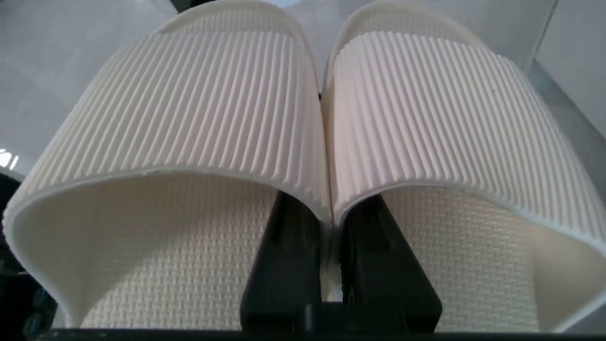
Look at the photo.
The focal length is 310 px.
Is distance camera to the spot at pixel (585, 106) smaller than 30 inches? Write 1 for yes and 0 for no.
1

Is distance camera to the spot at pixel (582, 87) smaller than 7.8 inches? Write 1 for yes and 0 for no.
0

